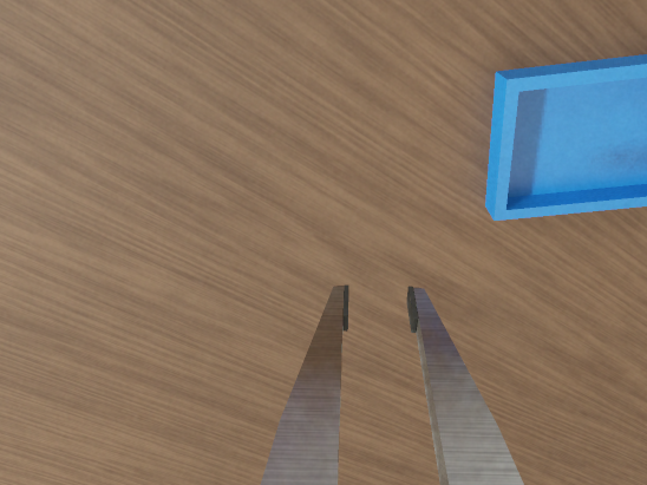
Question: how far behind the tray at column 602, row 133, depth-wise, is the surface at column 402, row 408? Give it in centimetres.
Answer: approx. 12.2 centimeters

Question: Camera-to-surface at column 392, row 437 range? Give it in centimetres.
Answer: approx. 34.4 centimeters

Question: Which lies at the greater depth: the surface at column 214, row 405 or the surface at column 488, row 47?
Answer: the surface at column 214, row 405

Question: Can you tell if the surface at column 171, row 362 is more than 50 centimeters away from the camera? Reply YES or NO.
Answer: NO

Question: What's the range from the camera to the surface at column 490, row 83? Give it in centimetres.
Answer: approx. 19.5 centimeters

